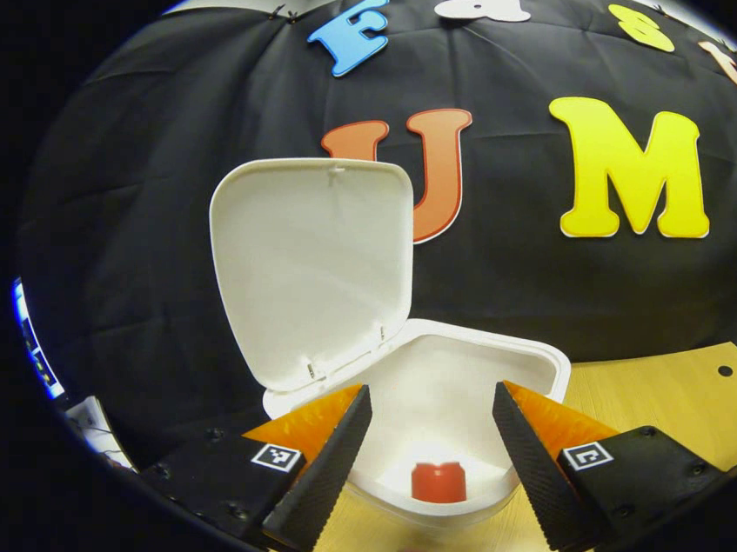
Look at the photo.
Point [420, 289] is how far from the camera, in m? 0.518m
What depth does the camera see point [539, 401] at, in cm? 9.7cm
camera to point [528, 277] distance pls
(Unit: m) 0.423m
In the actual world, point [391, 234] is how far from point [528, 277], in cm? 30.4cm
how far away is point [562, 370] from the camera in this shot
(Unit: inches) 6.3in
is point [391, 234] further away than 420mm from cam No
